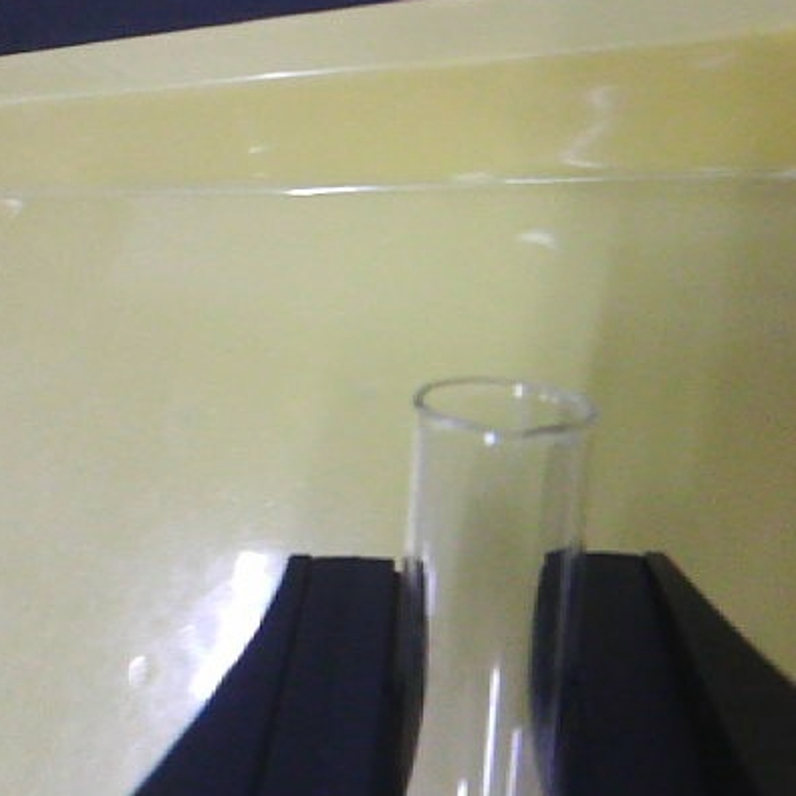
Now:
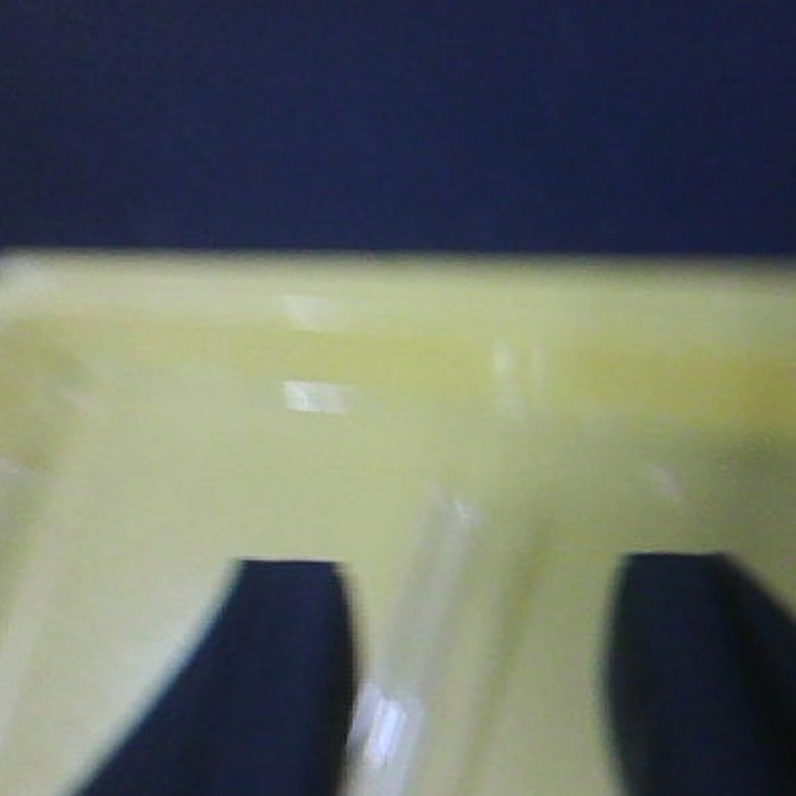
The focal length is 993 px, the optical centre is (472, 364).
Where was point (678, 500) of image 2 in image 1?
[591, 276]
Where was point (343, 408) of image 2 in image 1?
[216, 223]
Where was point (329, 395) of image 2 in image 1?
[201, 212]
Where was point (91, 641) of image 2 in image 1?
out of view
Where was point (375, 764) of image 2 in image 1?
hidden
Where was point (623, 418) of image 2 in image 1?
[523, 186]
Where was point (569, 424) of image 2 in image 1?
[464, 204]
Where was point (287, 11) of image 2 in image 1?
out of view
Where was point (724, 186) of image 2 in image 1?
out of view
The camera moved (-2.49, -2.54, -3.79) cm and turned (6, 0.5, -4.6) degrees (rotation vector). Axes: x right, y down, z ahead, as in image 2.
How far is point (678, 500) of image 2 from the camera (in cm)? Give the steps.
Match in image 1: (591, 276)
Lens distortion: small
Without the rotation = (591, 276) rotated by (-6, -0.5, 4.6) degrees = (584, 390)
Parallax in y = 390 − 500 = -110 px
Pixels from centre = 390 − 364 = 26 px
Depth = (focal length × move down − pixels from centre × move ahead) ÷ parallax = (993 × (-2.54) − 26 × (-3.79)) ÷ (-110) = (-2522.22 − (-98.54)) ÷ (-110) = -2423.68 ÷ (-110) = 22.0 cm
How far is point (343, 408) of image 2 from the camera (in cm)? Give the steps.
Match in image 1: (216, 223)
Lens distortion: small
Without the rotation = (216, 223) rotated by (-6, -0.5, 4.6) degrees = (217, 307)
Parallax in x = 217 − 343 = -126 px
Pixels from centre = 217 − 472 = -255 px
Depth = (focal length × move right − pixels from centre × move ahead) ÷ parallax = (993 × (-2.49) − (-255) × (-3.79)) ÷ (-126) = (-2472.57 − 966.45) ÷ (-126) = -3439.02 ÷ (-126) = 27.3 cm
